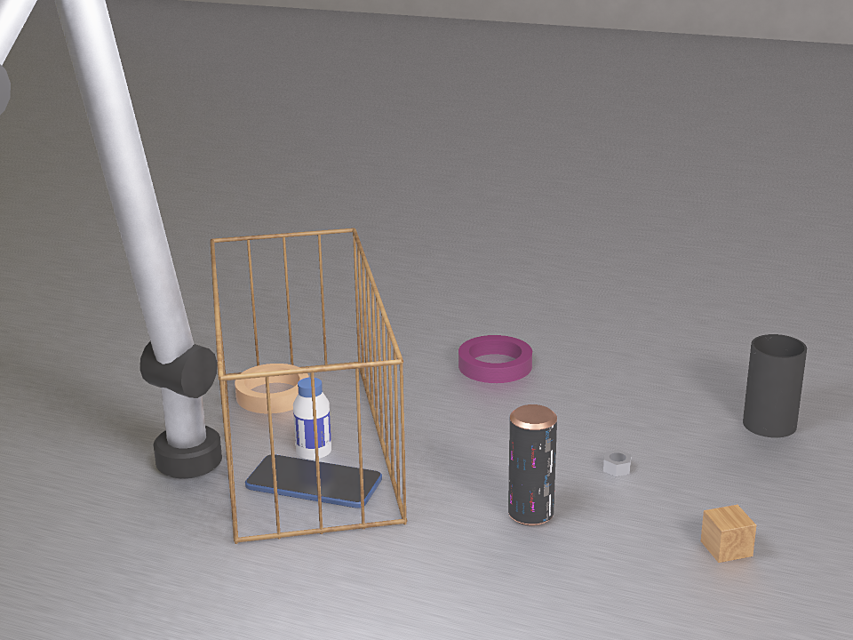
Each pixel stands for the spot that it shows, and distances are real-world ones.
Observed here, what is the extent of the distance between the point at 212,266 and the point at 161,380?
0.597ft

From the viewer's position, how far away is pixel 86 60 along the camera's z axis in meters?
1.26

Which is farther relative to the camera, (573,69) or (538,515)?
(573,69)

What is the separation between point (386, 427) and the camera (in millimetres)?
1528

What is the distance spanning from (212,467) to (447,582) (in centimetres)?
36.6

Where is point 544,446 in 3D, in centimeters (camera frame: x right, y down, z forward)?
(13.1, 14.1, 137.7)

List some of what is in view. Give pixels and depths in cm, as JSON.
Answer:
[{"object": "nut", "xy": [617, 463], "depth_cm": 151.1}, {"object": "phone", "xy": [304, 481], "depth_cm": 150.1}]

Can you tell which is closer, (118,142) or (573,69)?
(118,142)

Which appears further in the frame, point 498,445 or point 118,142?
point 498,445

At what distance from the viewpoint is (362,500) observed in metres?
1.41

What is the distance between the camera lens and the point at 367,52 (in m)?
3.60

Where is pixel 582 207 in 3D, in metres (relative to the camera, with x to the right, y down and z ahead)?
(0.300, -0.217, 2.388)

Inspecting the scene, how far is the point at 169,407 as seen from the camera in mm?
1502

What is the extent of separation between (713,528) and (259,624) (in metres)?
0.50

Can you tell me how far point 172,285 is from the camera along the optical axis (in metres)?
1.43

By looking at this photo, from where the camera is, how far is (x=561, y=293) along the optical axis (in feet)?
6.62

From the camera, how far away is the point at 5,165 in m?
2.67

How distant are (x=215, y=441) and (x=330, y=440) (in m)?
0.14
